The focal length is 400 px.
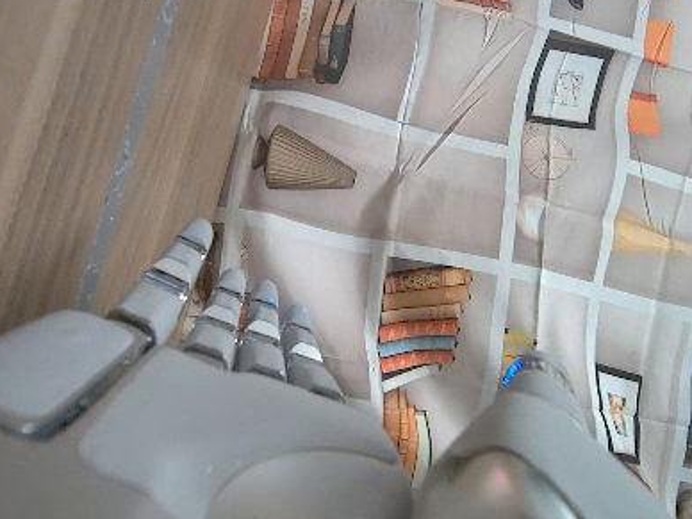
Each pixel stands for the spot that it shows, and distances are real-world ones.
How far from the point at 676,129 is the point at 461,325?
39.3 centimetres

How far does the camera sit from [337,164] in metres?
0.523

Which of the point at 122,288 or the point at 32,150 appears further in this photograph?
the point at 122,288

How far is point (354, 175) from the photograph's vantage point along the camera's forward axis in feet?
1.737

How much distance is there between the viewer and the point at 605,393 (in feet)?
1.783

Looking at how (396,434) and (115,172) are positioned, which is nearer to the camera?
(115,172)

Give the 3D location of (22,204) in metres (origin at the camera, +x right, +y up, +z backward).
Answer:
(-0.127, 0.020, -0.144)

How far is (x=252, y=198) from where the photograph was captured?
48.0cm

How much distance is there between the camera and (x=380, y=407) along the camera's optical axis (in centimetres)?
48.7

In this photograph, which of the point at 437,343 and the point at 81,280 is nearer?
the point at 81,280

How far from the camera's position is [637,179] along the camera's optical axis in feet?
1.890

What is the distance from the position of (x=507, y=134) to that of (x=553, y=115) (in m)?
0.073

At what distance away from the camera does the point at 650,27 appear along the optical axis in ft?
2.002

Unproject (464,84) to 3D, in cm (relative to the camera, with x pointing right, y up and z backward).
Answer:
(15.4, 21.4, -56.2)

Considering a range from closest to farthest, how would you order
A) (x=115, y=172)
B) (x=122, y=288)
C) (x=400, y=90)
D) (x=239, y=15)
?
(x=115, y=172)
(x=122, y=288)
(x=239, y=15)
(x=400, y=90)

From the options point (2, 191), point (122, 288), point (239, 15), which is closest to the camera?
point (2, 191)

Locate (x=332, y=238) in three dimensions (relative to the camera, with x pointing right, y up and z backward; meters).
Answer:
(-0.020, 0.025, -0.518)

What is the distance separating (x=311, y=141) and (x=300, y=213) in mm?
86

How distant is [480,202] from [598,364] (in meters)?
0.248

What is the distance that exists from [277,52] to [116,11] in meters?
0.366

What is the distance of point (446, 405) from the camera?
524mm

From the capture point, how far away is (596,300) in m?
0.555

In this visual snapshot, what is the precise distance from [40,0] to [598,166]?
2.024ft
